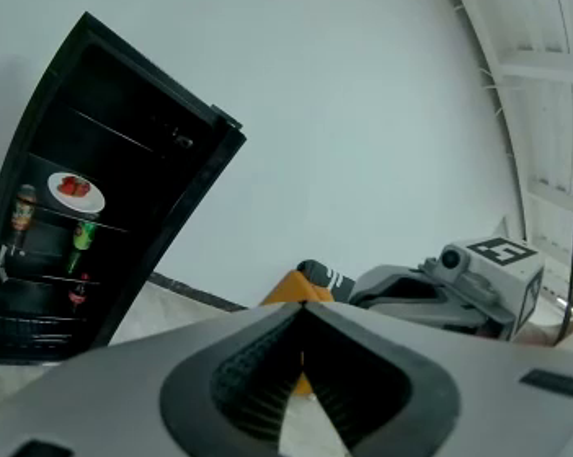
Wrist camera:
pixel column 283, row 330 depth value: 10.6 cm
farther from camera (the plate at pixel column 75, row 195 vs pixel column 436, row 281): The plate at pixel column 75, row 195
